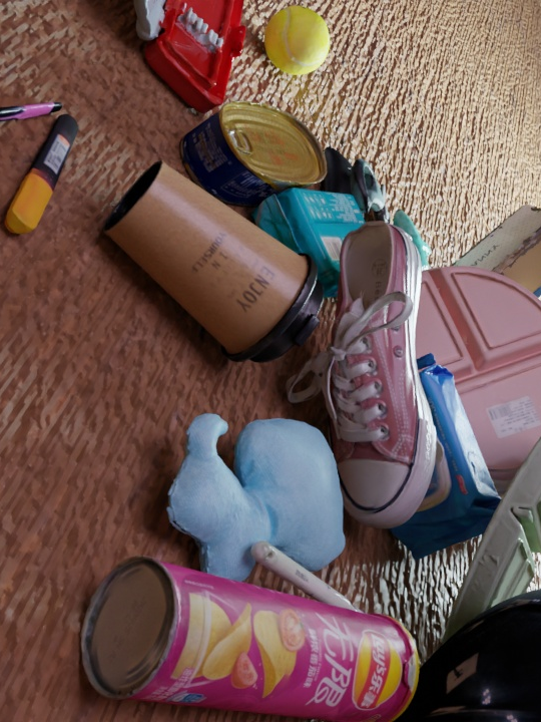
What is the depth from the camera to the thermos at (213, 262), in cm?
62.7
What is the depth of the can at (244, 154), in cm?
77.0
